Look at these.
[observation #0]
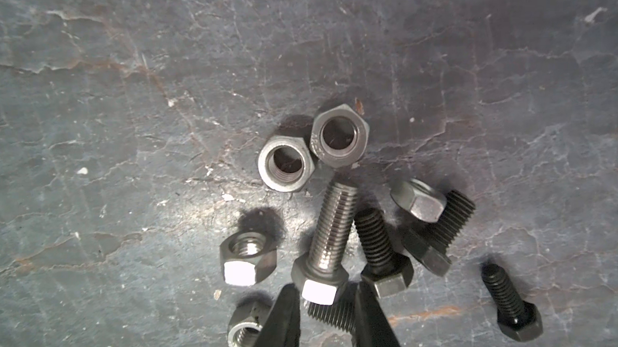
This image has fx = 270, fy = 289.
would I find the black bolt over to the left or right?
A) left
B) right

B

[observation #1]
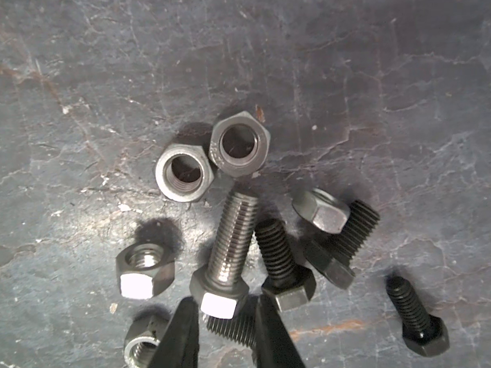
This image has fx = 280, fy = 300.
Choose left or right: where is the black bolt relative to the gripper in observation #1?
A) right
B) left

A

